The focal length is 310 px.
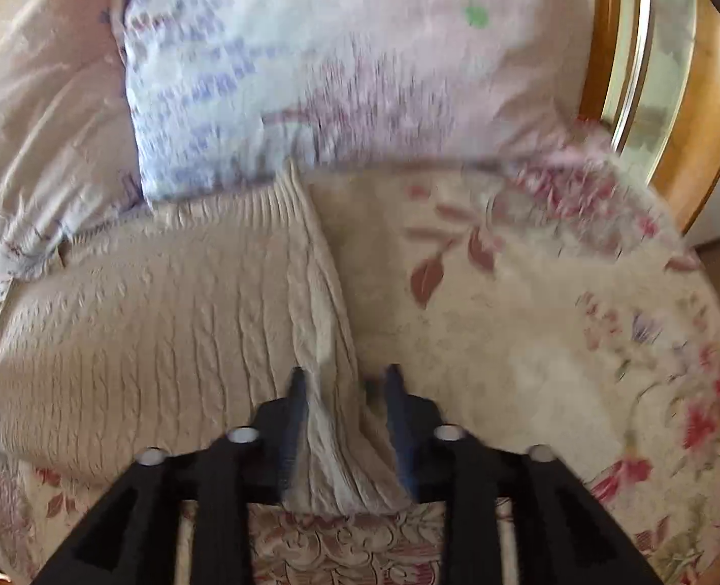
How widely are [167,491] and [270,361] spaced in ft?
0.306

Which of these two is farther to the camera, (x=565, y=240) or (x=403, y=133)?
(x=403, y=133)

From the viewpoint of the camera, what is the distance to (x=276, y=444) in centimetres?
7.4

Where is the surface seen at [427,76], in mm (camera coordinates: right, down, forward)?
(47, -145, 172)

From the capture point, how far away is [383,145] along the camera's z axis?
0.695 feet

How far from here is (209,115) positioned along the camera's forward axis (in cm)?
18.7

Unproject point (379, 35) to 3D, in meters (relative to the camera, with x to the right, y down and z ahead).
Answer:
(0.015, -0.171, 0.157)

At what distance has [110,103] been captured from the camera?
18.8 centimetres

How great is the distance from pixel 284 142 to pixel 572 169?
245 mm

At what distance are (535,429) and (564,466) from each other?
65mm

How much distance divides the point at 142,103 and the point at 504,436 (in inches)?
13.22

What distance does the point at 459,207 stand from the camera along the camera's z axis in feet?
0.664

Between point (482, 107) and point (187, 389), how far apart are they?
25.9cm

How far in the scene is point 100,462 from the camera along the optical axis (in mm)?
112

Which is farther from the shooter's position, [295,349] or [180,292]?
[180,292]

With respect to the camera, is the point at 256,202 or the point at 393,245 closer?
the point at 393,245

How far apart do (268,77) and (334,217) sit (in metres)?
0.114

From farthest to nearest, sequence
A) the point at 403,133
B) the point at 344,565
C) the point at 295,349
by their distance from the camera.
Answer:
the point at 403,133 → the point at 295,349 → the point at 344,565

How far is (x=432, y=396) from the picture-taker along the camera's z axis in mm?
132

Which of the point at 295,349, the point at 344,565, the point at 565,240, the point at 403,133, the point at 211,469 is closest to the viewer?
the point at 211,469

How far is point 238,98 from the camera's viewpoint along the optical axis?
18.1 centimetres

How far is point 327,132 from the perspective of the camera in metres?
0.202

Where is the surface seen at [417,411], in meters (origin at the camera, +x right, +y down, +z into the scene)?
(0.017, 0.035, 0.087)
